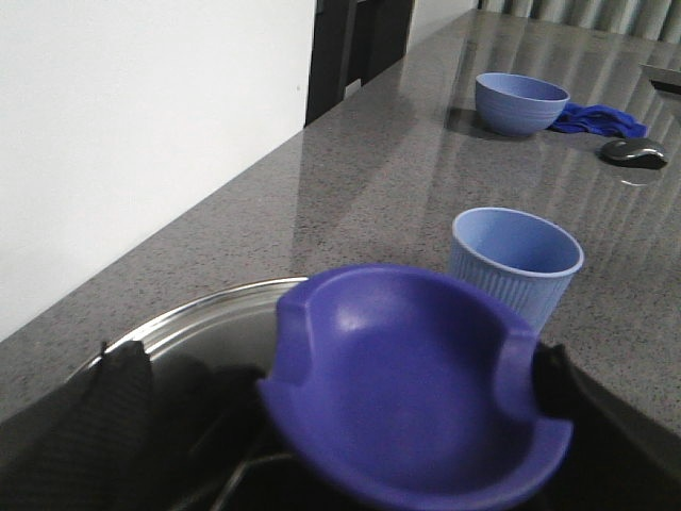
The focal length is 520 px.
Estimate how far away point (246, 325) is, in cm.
22.0
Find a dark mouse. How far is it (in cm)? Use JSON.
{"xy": [633, 152], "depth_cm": 80.3}
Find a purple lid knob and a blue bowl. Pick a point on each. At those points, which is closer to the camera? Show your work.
Purple lid knob: pixel (414, 393), depth: about 10.7 cm
Blue bowl: pixel (519, 101), depth: about 80.7 cm
Compare the depths: 10.7 < 80.7
Closer to the camera: purple lid knob
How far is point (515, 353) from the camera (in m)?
0.11
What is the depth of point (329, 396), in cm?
10.4
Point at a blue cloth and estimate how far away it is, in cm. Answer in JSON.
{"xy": [596, 115], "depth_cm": 95.1}
